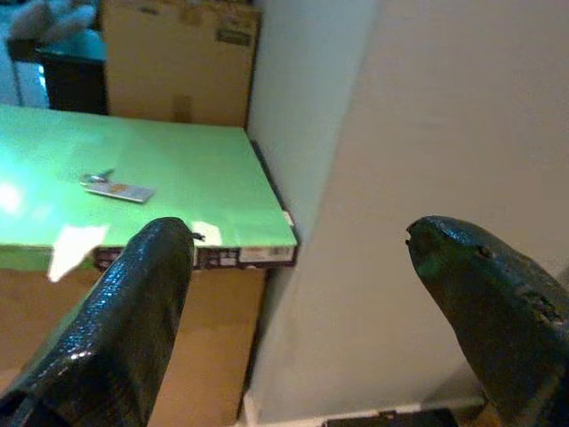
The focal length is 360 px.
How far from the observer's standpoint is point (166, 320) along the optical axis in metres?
0.077

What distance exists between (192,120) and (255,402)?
0.635 metres

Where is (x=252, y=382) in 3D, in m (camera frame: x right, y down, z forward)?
(-0.071, 0.351, 0.731)

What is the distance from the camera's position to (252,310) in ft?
2.003

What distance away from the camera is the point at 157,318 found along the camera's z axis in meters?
0.072

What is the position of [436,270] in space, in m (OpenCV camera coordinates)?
(0.038, 0.015, 0.092)

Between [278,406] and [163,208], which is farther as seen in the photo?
[278,406]

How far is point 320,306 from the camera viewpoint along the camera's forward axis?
1.807 ft

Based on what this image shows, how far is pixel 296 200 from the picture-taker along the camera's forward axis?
0.522 meters

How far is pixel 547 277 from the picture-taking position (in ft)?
0.223

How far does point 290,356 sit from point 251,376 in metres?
0.164

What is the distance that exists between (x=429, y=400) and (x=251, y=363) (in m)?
0.446

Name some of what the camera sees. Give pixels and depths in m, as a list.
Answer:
- keys [116, 189]: 0.510 m

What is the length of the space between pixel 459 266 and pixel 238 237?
0.416 meters

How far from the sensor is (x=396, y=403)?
0.818 meters

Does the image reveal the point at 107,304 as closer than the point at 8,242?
Yes

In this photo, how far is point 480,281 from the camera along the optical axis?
0.074 meters

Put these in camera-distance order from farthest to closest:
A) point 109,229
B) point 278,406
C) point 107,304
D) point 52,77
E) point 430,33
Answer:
1. point 52,77
2. point 278,406
3. point 109,229
4. point 430,33
5. point 107,304
